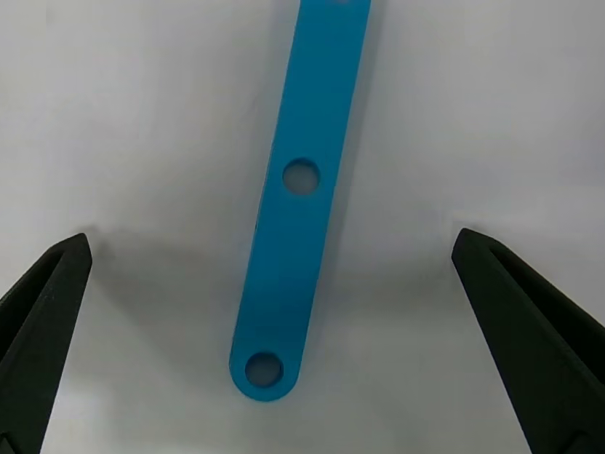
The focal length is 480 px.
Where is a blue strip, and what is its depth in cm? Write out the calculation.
Pixel: (288, 242)
Edge pixels: (264, 190), (331, 203)
Span in pixels = √((331 − 264)² + (203 − 190)²) = 68 px
Physical span ≈ 1.8 cm
Depth = focal length × physical span / span in pixels = 480 × 1.8 / 68 = 12.7 cm
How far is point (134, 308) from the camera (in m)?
0.133
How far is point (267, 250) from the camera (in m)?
0.122
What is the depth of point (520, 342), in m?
0.094
